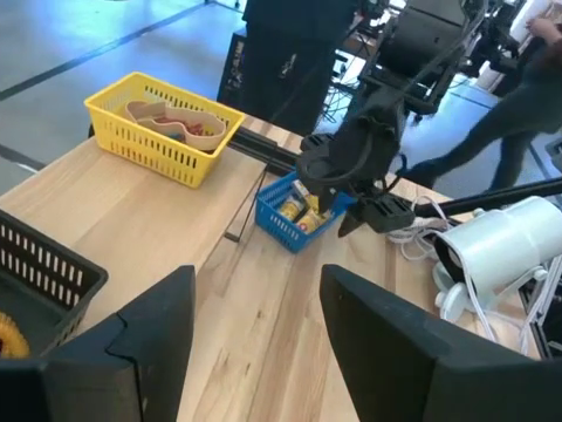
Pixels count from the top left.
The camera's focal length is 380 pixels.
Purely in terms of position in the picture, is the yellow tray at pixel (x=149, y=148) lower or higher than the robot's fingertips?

higher

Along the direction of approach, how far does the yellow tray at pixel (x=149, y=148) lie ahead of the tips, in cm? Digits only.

30.7

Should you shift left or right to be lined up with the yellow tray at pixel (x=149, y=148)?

left

